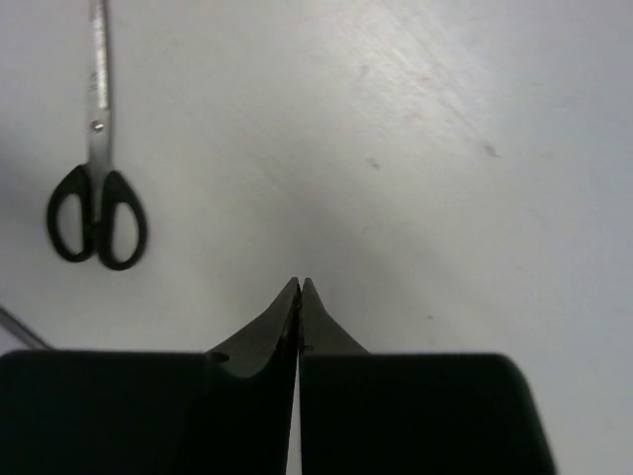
Say which is nearer to the lens: the spot at (428, 127) or the spot at (494, 391).
spot at (494, 391)
how far is it the spot at (338, 404) to the spot at (428, 127)
Measure in inches.
7.9
Please report the distance between the lens and the spot at (140, 40). Measure in inches.
8.4
camera to the spot at (33, 345) distance pls
Measure in inches.
10.9
Need depth of the spot at (58, 49) from the camera. Measure in inches.
8.6
Depth comparison between the spot at (217, 67) and the spot at (338, 404): which is farther?
spot at (217, 67)
Estimate how far the spot at (58, 49) lies from the spot at (217, 67) in the physical scene. Measure in inches.
3.7
